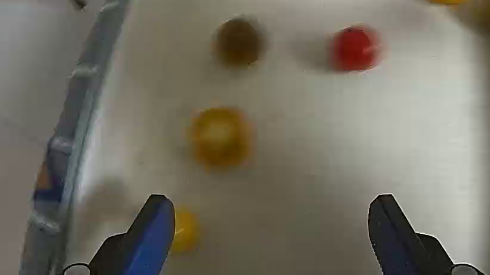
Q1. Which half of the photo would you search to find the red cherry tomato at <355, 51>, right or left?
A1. right

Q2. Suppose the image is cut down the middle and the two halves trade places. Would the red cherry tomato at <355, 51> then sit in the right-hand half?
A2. no

